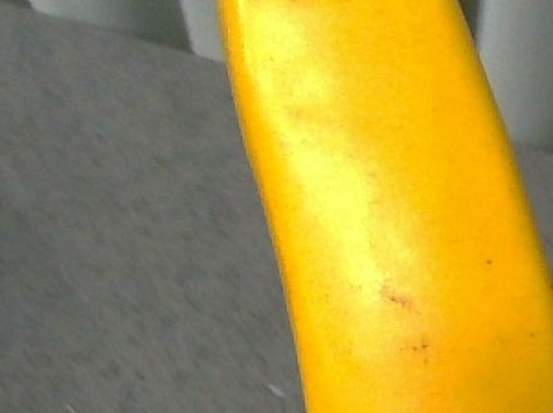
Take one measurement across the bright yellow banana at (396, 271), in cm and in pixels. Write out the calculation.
True size ≈ 2.9 cm
Opposite edges: (286, 289), (540, 249)
Size in pixels = √((540 - 286)² + (289 - 249)²) = 257 px
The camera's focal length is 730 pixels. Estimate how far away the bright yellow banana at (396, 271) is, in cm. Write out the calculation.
Distance from the camera = focal length × true size / size in pixels = 730 × 2.9 / 257 = 8.2 cm
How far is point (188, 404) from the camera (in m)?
0.324
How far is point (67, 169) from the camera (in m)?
0.427
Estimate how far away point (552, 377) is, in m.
0.078
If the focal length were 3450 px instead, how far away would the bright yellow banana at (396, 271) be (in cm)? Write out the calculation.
Distance from the camera = focal length × true size / size in pixels = 3450 × 2.9 / 257 = 38.9 cm
